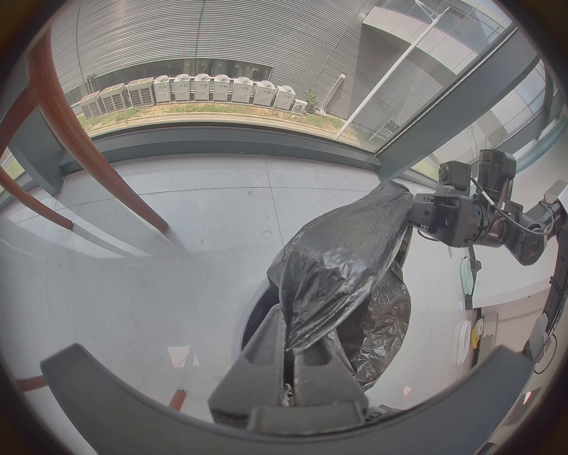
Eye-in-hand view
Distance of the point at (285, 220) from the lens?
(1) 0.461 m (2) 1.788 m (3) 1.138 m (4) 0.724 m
1
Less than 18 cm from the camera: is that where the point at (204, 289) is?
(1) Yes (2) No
2
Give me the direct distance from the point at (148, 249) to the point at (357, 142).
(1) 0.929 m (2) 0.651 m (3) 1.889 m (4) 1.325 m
1
